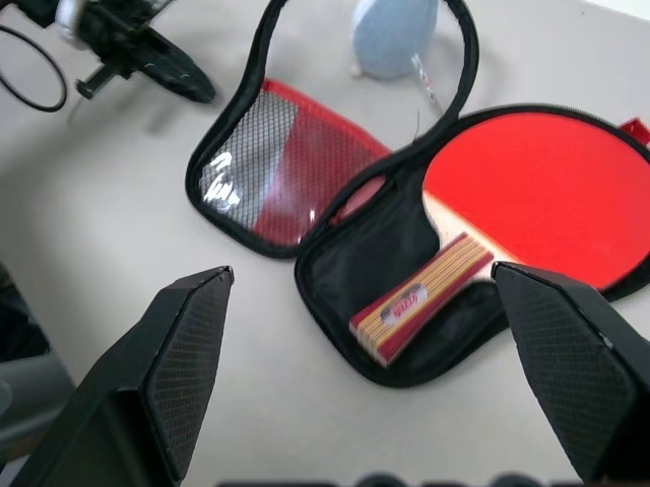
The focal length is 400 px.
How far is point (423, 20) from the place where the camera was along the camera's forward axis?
0.283 metres

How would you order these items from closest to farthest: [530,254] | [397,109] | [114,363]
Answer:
[114,363] → [530,254] → [397,109]

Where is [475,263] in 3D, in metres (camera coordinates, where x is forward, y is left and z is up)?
(0.223, -0.087, -0.011)

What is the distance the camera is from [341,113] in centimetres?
31.6

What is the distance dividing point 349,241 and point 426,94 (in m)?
0.143

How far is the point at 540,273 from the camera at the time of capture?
3.47 inches

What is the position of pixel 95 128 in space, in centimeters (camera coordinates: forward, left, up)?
(36.2, 20.4, 10.5)

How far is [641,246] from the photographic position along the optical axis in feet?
0.734

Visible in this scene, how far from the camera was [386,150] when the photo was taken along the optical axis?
27.9 centimetres

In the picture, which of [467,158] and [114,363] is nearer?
[114,363]

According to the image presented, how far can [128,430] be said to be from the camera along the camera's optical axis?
0.061 m

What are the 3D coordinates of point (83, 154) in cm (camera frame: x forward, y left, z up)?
(35.1, 20.9, 7.8)

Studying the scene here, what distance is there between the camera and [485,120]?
27.0 centimetres

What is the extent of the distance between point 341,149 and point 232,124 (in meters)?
0.085

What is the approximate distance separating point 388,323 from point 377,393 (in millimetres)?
53

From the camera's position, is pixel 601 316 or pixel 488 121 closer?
pixel 601 316

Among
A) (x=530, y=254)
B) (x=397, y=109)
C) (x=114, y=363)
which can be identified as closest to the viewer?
(x=114, y=363)

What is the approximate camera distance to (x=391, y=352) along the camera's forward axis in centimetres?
21.1

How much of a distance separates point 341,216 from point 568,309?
195 mm

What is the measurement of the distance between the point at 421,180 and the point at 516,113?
8.2 centimetres

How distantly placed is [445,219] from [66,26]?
0.915ft

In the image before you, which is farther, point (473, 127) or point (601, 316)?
point (473, 127)

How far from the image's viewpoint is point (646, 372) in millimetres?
59
